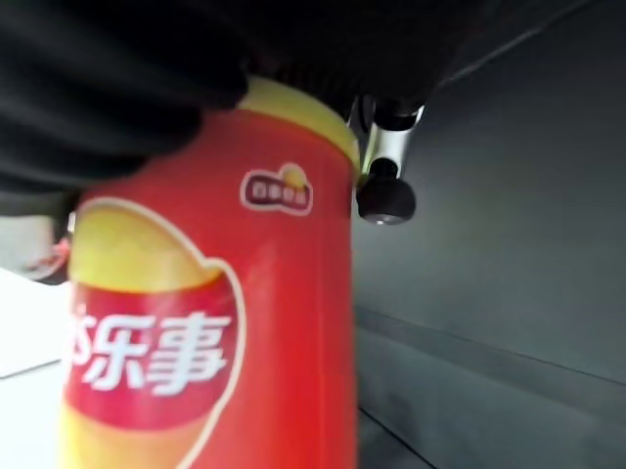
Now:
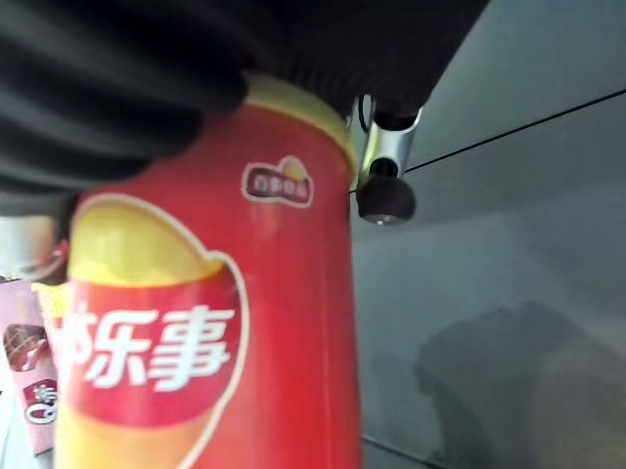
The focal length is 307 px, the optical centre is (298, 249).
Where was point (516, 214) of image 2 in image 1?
[521, 422]
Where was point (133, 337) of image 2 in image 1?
moved
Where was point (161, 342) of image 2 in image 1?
moved
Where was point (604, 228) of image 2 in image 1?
[557, 456]
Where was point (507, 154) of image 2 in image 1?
[521, 390]
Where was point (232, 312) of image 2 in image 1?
moved
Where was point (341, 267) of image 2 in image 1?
on the gripper
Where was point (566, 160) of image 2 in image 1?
[547, 415]
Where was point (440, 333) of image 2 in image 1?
[478, 452]
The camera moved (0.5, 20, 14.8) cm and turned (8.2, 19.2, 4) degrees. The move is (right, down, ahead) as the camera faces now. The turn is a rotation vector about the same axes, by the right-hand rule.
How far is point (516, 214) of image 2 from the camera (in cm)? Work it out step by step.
Match in image 1: (521, 422)
Lens distortion: small
Corrected for the turn = (521, 422) rotated by (-8.2, -19.2, -4) degrees = (413, 437)
Parallax in y = 437 − 214 = 223 px
Pixels from centre = 437 − 249 = 188 px
Depth = (focal length × move down − pixels from centre × move ahead) / parallax = (307 × 20 − 188 × 14.8) / 223 = (6140 − 2782.4) / 223 = 3357.6 / 223 = 15.1 cm
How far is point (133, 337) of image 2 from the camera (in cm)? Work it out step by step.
Match in image 1: it moved, so can't triangulate
Estimated depth ≈ 5.6 cm
